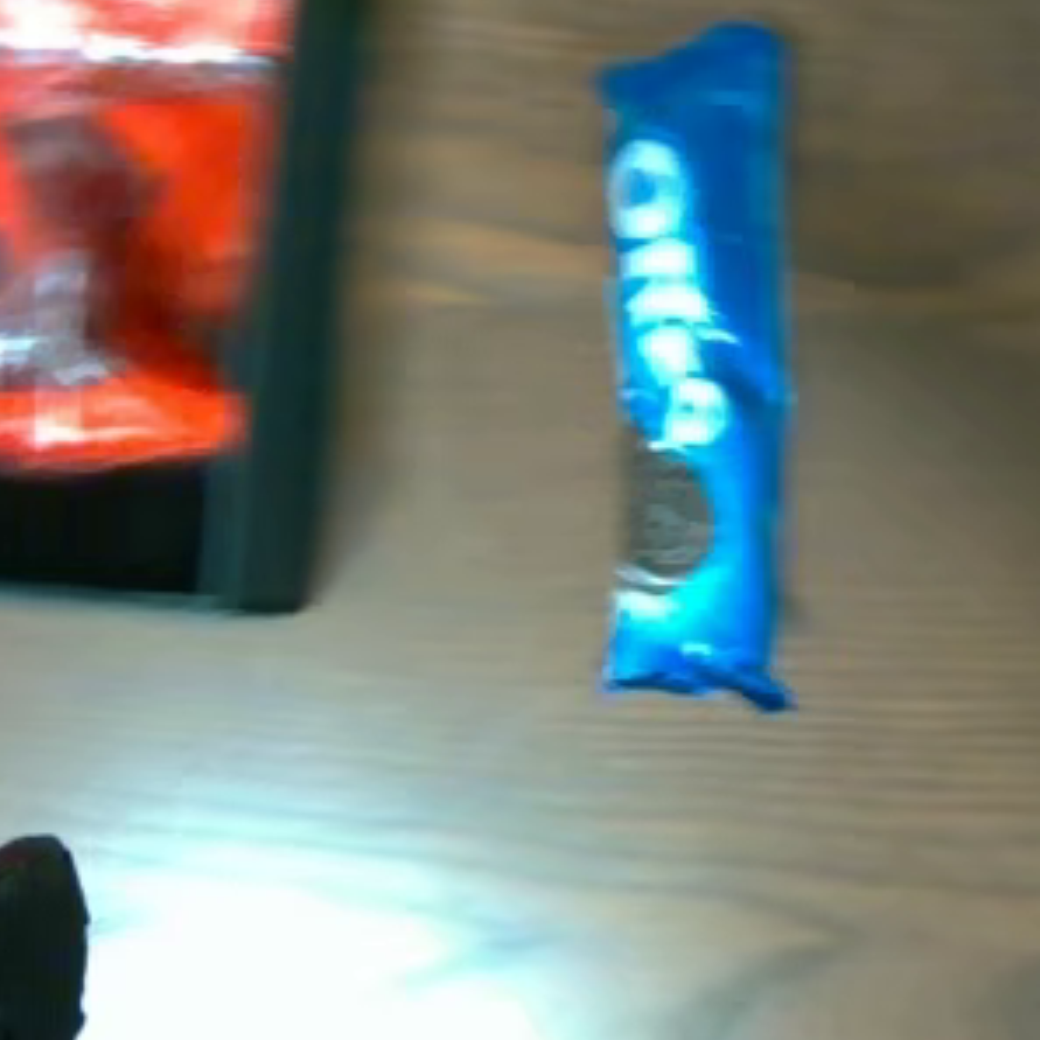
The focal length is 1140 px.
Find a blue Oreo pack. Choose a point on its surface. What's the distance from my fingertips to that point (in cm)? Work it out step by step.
Where the fingertips would meet: pixel (617, 923), depth ≈ 9.5 cm
Blue Oreo pack: pixel (695, 103), depth ≈ 30.2 cm
Ahead = object depth − fingertip depth = 30.2 − 9.5 = 20.7 cm
Right of the fingertips ≈ 2.0 cm
Down from the fingertips ≈ -14.2 cm
Straight-line distance = √(ahead² + right² + down²) = √(20.7² + 2.0² + (-14.2)²) = 25.2 cm
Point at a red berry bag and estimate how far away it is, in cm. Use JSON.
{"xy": [89, 57], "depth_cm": 29.5}
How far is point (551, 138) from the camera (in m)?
0.341
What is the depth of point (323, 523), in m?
0.328
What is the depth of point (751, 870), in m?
0.325
